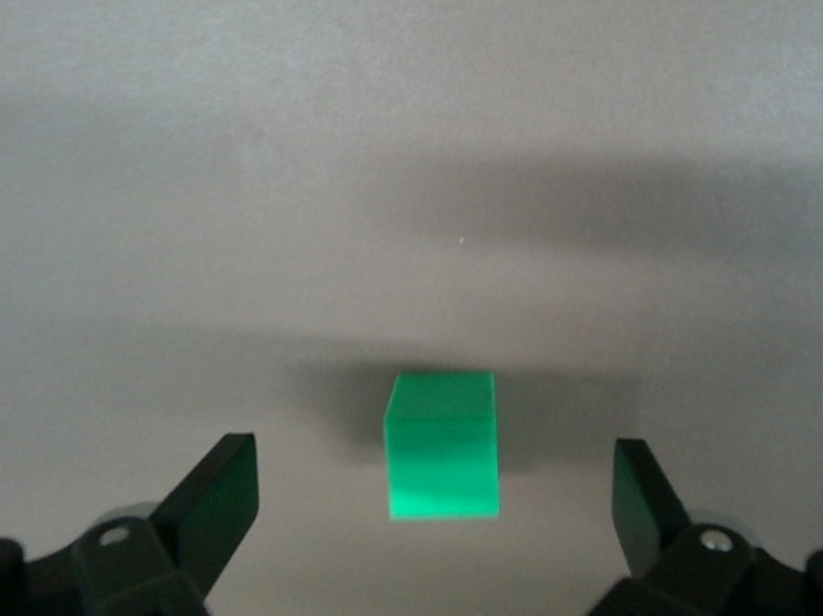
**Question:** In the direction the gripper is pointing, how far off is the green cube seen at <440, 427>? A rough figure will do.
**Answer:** about 1 cm

